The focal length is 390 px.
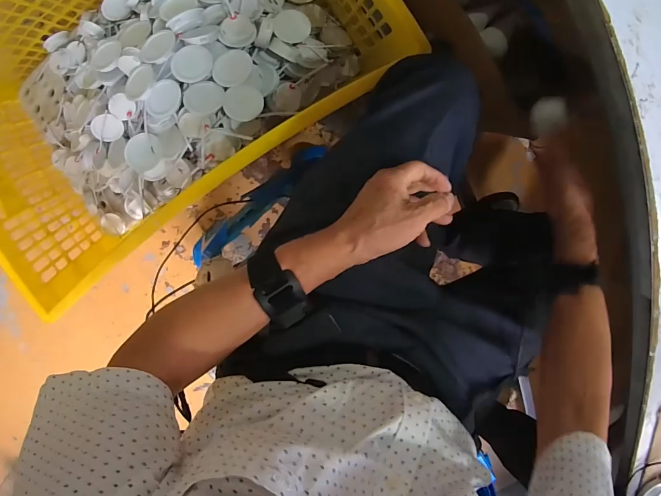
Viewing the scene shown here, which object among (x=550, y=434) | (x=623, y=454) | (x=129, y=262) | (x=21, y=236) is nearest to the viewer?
(x=550, y=434)

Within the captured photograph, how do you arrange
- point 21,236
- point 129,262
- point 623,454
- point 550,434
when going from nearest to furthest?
point 550,434
point 623,454
point 21,236
point 129,262

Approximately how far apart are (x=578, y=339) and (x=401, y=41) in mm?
496

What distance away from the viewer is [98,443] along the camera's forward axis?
0.603 ft

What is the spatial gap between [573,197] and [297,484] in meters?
0.406

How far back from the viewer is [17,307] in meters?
0.977

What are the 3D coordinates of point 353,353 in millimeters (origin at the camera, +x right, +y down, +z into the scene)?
(22, 99, 359)

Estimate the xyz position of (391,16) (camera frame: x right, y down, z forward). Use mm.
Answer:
(94, -360, 522)

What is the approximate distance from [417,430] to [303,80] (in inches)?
26.36

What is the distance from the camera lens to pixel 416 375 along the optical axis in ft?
1.251

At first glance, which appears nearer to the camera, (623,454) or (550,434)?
(550,434)

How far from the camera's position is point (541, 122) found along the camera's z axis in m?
0.427

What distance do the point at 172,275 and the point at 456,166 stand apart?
2.709 ft

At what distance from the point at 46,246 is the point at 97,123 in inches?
10.55

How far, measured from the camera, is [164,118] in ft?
2.088

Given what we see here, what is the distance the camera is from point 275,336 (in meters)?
0.340

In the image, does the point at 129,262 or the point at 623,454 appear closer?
the point at 623,454

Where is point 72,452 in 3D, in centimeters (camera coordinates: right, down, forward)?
(-15.7, 11.9, 17.4)

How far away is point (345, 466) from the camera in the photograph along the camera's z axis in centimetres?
21.4

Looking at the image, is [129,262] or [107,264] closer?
[107,264]

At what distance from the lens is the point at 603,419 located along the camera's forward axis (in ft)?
0.908

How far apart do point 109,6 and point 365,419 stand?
37.69 inches

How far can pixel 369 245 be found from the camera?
1.033 ft
